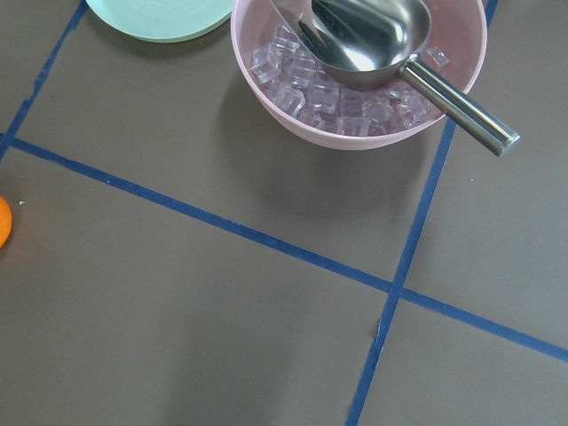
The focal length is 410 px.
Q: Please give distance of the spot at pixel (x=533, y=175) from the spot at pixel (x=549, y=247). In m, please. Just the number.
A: 0.069
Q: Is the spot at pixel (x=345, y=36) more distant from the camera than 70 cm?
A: No
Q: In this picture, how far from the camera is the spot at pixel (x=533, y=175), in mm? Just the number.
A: 390
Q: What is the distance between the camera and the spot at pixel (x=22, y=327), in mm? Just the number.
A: 363
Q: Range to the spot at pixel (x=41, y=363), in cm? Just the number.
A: 35.7
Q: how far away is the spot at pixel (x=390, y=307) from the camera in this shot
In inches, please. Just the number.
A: 14.4
